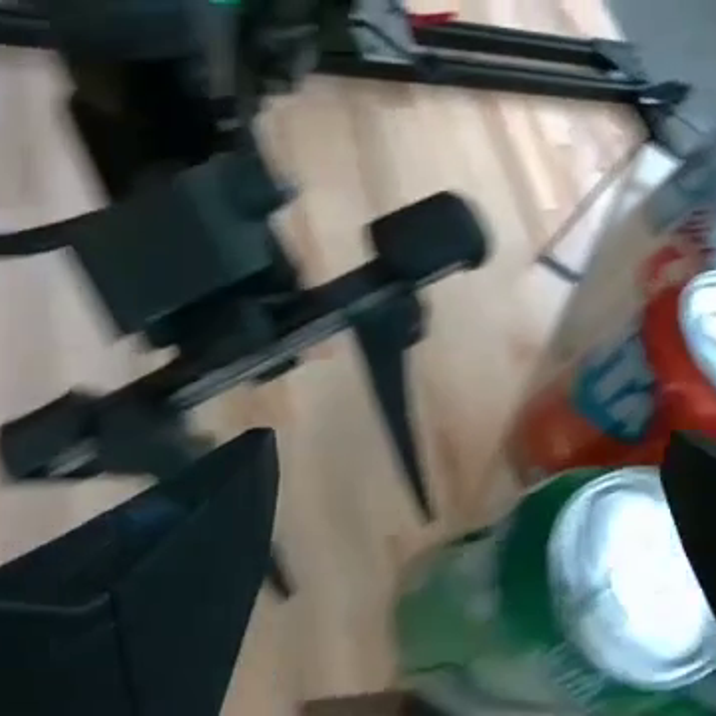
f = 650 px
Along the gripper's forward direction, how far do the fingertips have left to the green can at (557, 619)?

The gripper's remaining advance to be level with the green can at (557, 619) is 32 millimeters.

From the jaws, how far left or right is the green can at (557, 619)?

The side offset from the fingertips to the green can at (557, 619) works out to 22 millimeters to the right.

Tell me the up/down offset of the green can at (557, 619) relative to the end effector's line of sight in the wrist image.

To line the gripper up with the green can at (557, 619) in its own frame, it must move 64 millimeters down.

